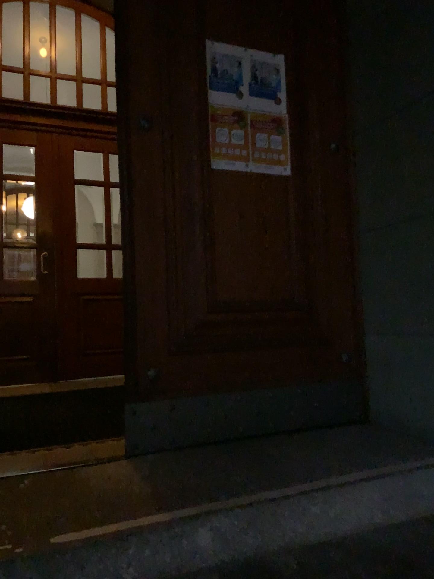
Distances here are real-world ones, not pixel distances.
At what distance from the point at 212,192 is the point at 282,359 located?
0.85m

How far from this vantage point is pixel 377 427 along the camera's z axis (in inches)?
86.3

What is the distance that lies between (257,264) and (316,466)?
928 millimetres

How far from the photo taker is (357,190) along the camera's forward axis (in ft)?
8.09

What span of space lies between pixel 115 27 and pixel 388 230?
5.01 feet

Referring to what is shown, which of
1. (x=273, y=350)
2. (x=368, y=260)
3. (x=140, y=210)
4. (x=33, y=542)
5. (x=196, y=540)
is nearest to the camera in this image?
(x=33, y=542)

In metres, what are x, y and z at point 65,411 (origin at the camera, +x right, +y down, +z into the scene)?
(-0.99, 0.85, 3.15)

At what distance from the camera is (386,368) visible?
7.48 ft

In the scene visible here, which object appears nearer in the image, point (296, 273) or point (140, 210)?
point (140, 210)

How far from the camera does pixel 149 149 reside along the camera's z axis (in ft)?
6.84

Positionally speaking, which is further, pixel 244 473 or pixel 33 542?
pixel 244 473

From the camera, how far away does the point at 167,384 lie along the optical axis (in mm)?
2043

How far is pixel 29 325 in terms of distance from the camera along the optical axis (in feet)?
16.1

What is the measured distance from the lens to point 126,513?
1.36 meters

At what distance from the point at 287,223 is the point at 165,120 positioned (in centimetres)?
75

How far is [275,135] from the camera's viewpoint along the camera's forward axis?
234 cm

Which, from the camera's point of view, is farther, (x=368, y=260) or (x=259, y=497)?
(x=368, y=260)

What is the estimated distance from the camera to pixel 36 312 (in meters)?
4.92

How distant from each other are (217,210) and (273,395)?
35.0 inches

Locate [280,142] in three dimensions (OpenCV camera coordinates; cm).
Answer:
(31, -69, 234)

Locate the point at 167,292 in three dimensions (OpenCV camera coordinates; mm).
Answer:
(-211, 37, 2072)

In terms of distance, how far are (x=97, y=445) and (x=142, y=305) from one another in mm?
706

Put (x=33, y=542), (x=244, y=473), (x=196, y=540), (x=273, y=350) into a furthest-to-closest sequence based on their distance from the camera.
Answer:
(x=273, y=350)
(x=244, y=473)
(x=196, y=540)
(x=33, y=542)
